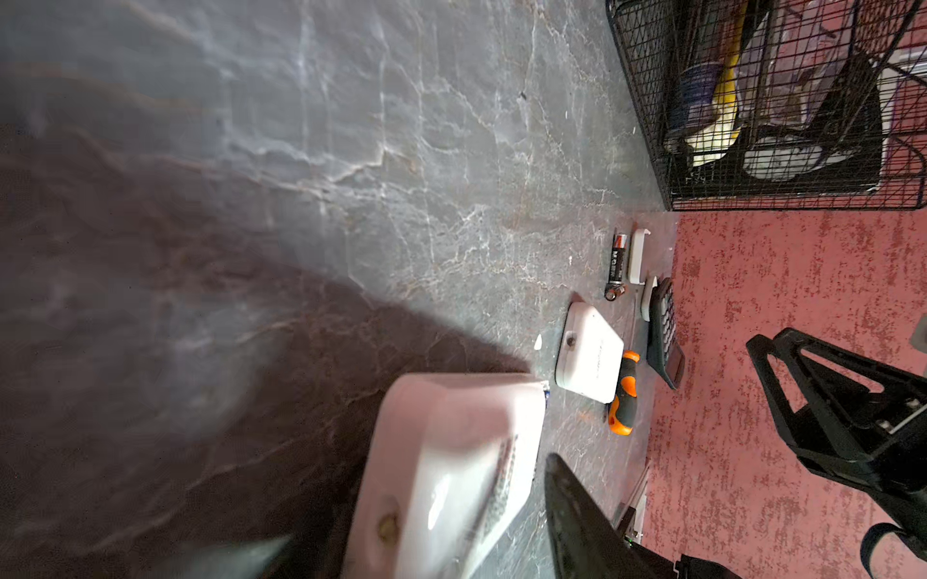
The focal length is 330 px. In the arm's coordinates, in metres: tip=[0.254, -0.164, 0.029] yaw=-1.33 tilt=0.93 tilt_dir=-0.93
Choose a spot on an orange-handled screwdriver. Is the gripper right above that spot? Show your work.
Orange-handled screwdriver: pixel (623, 411)
Spot straight below the gripper: (457, 475)
Gap right in the image ~ 0.268 m
Gap up in the image ~ -0.096 m, after correcting for the viewing angle (in raw pixels, the point is above the landing spot)
Image right, in the arm's axes = (cos(yaw), sin(yaw)) = (cos(-1.33), sin(-1.33)) = (0.238, -0.971)
Image up, in the arm's axes = (-sin(yaw), cos(yaw)) = (0.971, 0.238)
Move = gap right * image right + gap up * image up = 0.268 * (0.238, -0.971) + (-0.096) * (0.971, 0.238) = (-0.029, -0.283) m
Target = tip + move = (0.254, -0.164) + (-0.029, -0.283) = (0.225, -0.447) m
Length of the move = sqrt((-0.029)**2 + (-0.283)**2) = 0.284 m
Lined up (within 0.02 m)? 0.284 >= 0.02, so no
